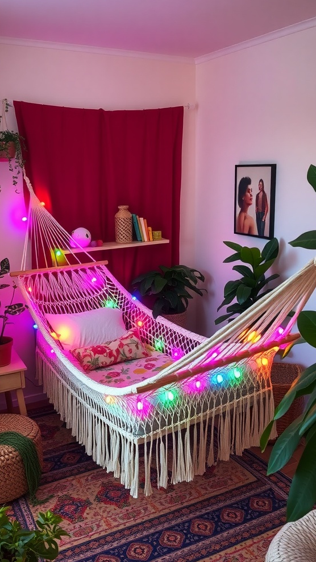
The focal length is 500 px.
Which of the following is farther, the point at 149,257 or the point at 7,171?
the point at 149,257

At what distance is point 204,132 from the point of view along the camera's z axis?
3.84 meters

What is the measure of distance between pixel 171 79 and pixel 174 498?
283 cm

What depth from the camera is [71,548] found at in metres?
2.19

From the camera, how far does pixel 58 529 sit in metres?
1.37

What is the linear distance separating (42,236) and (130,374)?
1.10m

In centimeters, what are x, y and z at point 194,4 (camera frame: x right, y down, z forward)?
(18, -134, 246)

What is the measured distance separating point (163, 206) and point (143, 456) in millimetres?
1797

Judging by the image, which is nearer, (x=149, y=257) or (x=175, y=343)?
(x=175, y=343)

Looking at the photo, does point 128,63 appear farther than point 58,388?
Yes

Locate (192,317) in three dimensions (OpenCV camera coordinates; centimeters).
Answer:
(29, 30, 417)

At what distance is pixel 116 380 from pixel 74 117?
1732 mm

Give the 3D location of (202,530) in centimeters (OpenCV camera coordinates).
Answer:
(20, 113, 227)

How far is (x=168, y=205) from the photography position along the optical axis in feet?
12.4

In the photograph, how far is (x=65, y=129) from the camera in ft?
10.8

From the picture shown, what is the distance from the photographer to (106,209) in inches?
140

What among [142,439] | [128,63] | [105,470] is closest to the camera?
[142,439]

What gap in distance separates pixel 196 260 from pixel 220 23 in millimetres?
1819

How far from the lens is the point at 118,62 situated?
3.47 meters

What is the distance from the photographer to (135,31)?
2.94 metres

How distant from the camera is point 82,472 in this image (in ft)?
8.88

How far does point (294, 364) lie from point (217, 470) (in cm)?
82

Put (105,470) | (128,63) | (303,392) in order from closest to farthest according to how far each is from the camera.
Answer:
(303,392)
(105,470)
(128,63)
